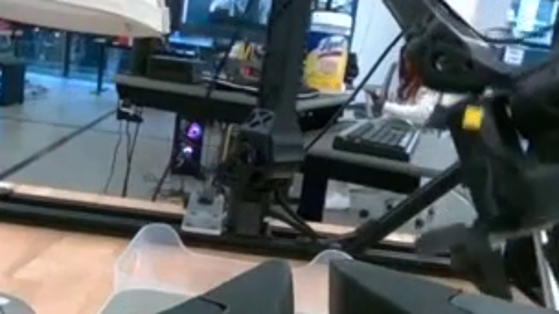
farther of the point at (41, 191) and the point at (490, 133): the point at (41, 191)
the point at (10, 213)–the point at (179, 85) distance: 65.3 cm
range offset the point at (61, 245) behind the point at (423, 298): 62.5 cm
